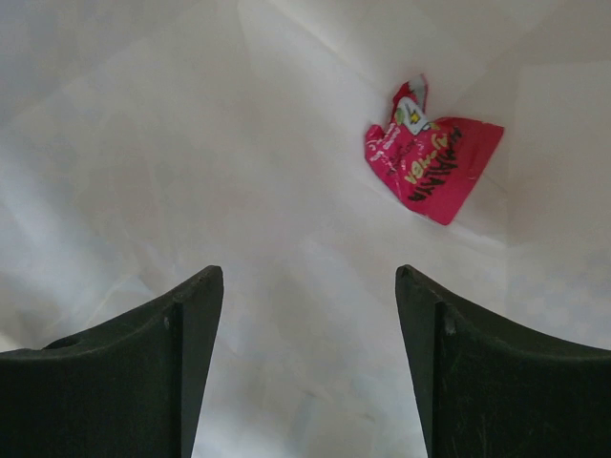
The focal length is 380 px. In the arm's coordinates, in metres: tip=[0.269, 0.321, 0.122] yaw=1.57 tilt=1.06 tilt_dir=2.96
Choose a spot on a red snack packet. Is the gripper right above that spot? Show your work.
Red snack packet: pixel (431, 162)
Going straight down, the gripper lands at: (263, 279)
Gap right in the picture ≈ 0.127 m
Gap up in the picture ≈ 0.088 m
Picture right, in the arm's axes = (cos(yaw), sin(yaw)) = (cos(1.57), sin(1.57)) = (0.001, 1.000)
Picture up, in the arm's axes = (-sin(yaw), cos(yaw)) = (-1.000, 0.001)
Move = gap right * picture right + gap up * picture up = 0.127 * (0.001, 1.000) + 0.088 * (-1.000, 0.001) = (-0.088, 0.127) m
New position = tip + move = (0.269, 0.321) + (-0.088, 0.127) = (0.181, 0.448) m
Length of the move = sqrt((-0.088)^2 + 0.127^2) = 0.155 m
Lined up (within 0.02 m)? 0.155 >= 0.02, so no
